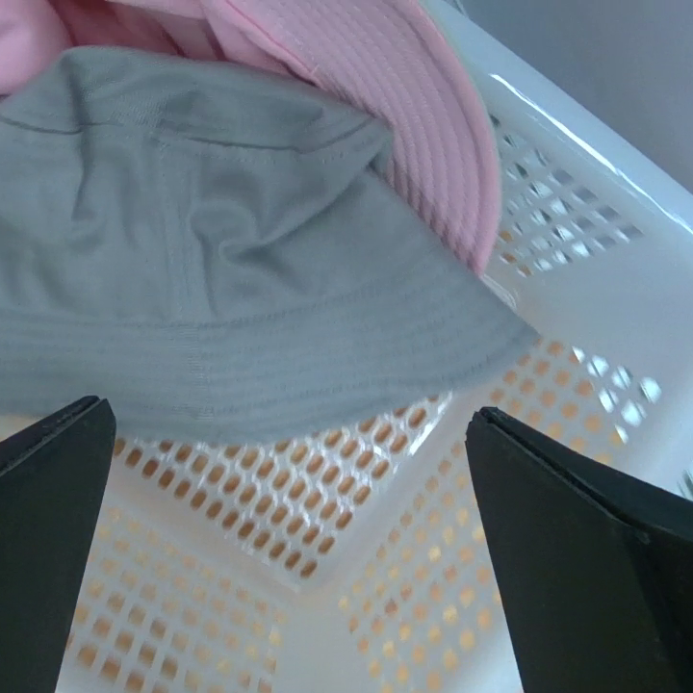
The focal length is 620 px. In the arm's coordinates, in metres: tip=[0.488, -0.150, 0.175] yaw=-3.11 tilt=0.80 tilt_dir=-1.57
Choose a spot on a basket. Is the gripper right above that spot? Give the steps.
Basket: pixel (682, 274)
Spot straight below the gripper: (283, 361)
Error right in the image ≈ 0.135 m
Error up in the image ≈ 0.035 m
Image right, in the arm's axes = (cos(yaw), sin(yaw)) = (cos(-3.11), sin(-3.11)) = (-1.000, -0.032)
Image up, in the arm's axes = (-sin(yaw), cos(yaw)) = (0.032, -1.000)
Move = error right × image right + error up × image up = 0.135 × (-1.000, -0.032) + 0.035 × (0.032, -1.000) = (-0.134, -0.039) m
Target = tip + move = (0.488, -0.150) + (-0.134, -0.039) = (0.354, -0.189) m
Length of the move = √((-0.134)² + (-0.039)²) = 0.140 m
Lined up (within 0.02 m)? 0.140 ≥ 0.02, so no
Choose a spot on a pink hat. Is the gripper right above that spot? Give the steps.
Pink hat: pixel (407, 100)
Spot straight below the gripper: (283, 361)
Error right in the image ≈ 0.039 m
Error up in the image ≈ 0.089 m
Image right, in the arm's axes = (cos(yaw), sin(yaw)) = (cos(-3.11), sin(-3.11)) = (-1.000, -0.032)
Image up, in the arm's axes = (-sin(yaw), cos(yaw)) = (0.032, -1.000)
Move = error right × image right + error up × image up = 0.039 × (-1.000, -0.032) + 0.089 × (0.032, -1.000) = (-0.036, -0.090) m
Target = tip + move = (0.488, -0.150) + (-0.036, -0.090) = (0.452, -0.240) m
Length of the move = √((-0.036)² + (-0.090)²) = 0.097 m
Lined up (within 0.02 m)? 0.097 ≥ 0.02, so no
